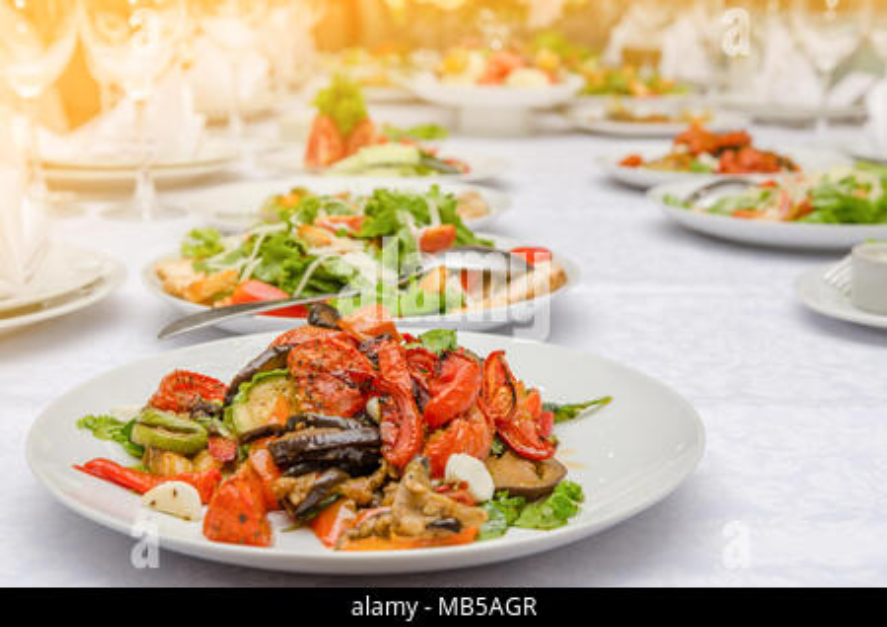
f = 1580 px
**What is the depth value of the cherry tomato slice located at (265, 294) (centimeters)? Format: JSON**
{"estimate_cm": 90.6}

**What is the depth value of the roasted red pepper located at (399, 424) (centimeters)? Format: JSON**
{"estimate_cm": 67.6}

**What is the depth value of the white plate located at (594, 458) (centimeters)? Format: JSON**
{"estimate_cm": 71.1}

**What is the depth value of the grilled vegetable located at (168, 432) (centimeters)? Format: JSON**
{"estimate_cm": 69.9}

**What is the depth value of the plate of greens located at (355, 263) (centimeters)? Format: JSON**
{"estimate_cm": 92.4}

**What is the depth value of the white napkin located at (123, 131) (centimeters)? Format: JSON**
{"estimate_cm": 142.0}

